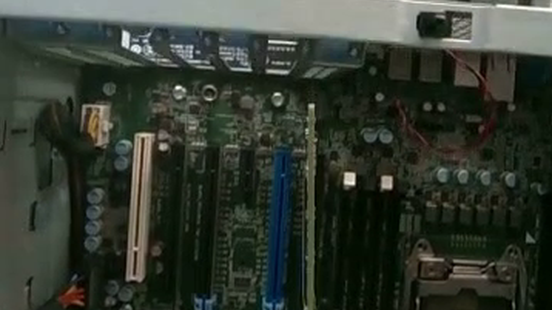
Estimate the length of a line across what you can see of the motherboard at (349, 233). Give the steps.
Real size ≈ 27.4 cm
Opposite edges: (83, 240), (538, 229)
Apparent size = sqrt((538 - 83)^2 + (240 - 229)^2) = 455 px
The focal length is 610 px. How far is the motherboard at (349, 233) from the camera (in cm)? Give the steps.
Depth = focal length * real size / apparent size = 610 * 27.4 / 455 = 36.7 cm
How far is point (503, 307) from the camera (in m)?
0.368
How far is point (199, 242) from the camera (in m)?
0.365
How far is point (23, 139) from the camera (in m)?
0.285
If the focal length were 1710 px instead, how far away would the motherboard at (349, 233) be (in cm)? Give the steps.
Depth = focal length * real size / apparent size = 1710 * 27.4 / 455 = 103.0 cm
